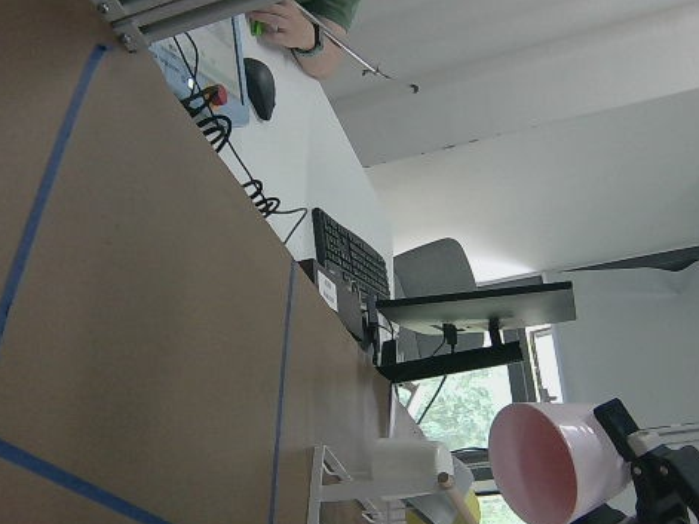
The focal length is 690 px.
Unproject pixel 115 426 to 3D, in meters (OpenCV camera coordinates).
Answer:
(-0.177, 0.125, 0.522)

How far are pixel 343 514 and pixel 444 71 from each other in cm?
208.4

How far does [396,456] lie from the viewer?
83.6cm

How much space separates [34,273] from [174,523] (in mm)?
237

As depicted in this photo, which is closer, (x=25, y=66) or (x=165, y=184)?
(x=25, y=66)

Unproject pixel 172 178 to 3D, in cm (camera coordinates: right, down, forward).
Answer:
(-17.2, -8.1, 67.1)

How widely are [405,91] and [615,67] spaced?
760 mm

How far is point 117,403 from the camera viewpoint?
531 millimetres

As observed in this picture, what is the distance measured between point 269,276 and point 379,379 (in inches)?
16.49

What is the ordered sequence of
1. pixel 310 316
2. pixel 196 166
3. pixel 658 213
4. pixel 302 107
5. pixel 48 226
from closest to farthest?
pixel 48 226 < pixel 196 166 < pixel 310 316 < pixel 302 107 < pixel 658 213

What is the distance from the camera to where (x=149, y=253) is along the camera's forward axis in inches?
23.99

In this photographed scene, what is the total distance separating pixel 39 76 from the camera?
20.30 inches

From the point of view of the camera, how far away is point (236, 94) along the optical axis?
3.389 feet

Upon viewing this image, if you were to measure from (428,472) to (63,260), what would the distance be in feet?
1.617

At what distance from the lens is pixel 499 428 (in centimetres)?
53.2

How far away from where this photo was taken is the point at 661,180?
2602mm

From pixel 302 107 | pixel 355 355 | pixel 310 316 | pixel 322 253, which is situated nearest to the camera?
pixel 310 316

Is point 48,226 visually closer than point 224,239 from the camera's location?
Yes

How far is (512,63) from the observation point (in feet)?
8.424

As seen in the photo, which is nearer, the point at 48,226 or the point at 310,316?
the point at 48,226

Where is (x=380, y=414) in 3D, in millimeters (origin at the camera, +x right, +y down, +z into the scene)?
(52, 257, 1158)

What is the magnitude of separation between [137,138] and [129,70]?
0.215 ft

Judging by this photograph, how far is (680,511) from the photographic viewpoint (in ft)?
1.466
